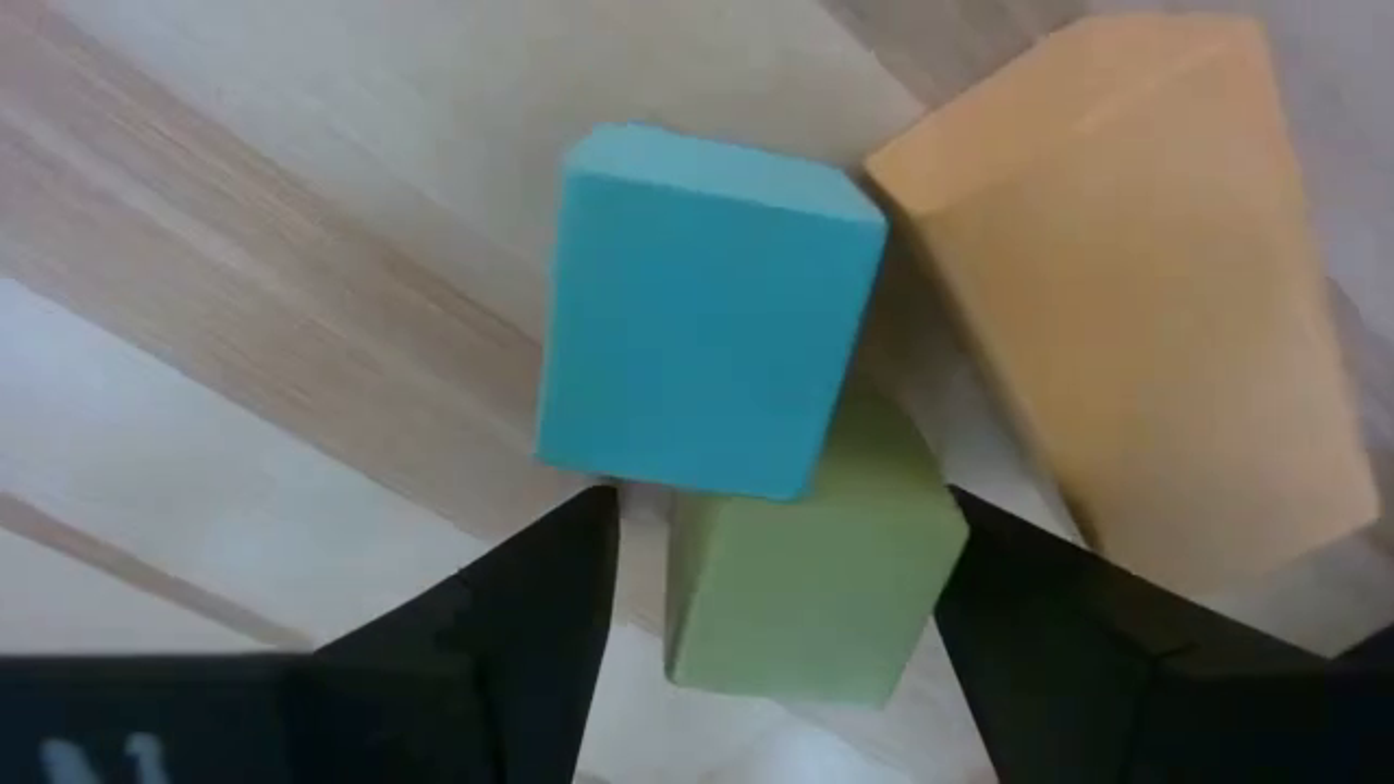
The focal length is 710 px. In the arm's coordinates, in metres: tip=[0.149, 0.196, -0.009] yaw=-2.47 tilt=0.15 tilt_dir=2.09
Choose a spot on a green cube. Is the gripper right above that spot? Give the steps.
Green cube: at (811, 571)
Spot straight below the gripper: (776, 515)
Offset right in the picture ≈ 0.002 m
Offset up in the picture ≈ 0.012 m, ignoring height (the point only appears below the landing spot because of the viewpoint)
Picture right, in the arm's axes = (cos(yaw), sin(yaw)) = (cos(-2.47), sin(-2.47)) = (-0.783, -0.622)
Picture up, in the arm's axes = (-sin(yaw), cos(yaw)) = (0.622, -0.783)
Move = offset right × picture right + offset up × picture up = 0.002 × (-0.783, -0.622) + 0.012 × (0.622, -0.783) = (0.006, -0.011) m
Goal = tip + move = (0.149, 0.196) + (0.006, -0.011) = (0.155, 0.185) m
Distance to move = √(0.006² + (-0.011)²) = 0.013 m
Lined up (within 0.02 m)? 0.013 < 0.02, so yes
